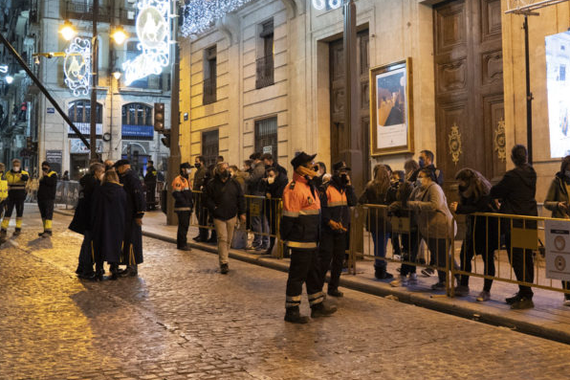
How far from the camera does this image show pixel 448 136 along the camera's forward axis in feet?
54.5

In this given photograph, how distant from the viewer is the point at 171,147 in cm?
2116

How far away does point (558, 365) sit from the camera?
666 cm

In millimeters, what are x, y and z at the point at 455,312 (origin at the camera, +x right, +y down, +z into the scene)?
(2043, 1458, 9173)

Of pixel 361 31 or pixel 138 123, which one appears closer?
pixel 361 31

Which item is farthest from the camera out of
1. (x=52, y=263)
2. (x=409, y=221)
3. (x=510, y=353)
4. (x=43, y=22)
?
(x=43, y=22)

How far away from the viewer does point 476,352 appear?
712cm

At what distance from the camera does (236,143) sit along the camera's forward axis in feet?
85.0

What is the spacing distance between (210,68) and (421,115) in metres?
13.8

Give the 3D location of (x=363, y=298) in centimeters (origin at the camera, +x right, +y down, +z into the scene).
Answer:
(106, 143, 1035)

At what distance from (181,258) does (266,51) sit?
36.7ft

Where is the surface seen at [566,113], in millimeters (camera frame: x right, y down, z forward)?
(4920, -1325, 12982)

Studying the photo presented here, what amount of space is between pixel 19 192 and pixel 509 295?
13.0 metres

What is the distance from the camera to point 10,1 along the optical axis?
76.8 metres

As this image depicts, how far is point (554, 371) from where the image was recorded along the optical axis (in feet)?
21.1

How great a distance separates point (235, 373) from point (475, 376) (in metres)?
1.95

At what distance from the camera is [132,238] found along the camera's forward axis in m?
12.6

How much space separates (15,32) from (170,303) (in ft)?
218

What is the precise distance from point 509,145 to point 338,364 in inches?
350

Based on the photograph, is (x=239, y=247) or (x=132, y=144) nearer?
(x=239, y=247)

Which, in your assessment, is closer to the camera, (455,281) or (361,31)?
(455,281)

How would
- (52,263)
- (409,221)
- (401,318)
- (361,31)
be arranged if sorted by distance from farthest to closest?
(361,31) > (52,263) > (409,221) > (401,318)

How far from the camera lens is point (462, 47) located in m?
16.2
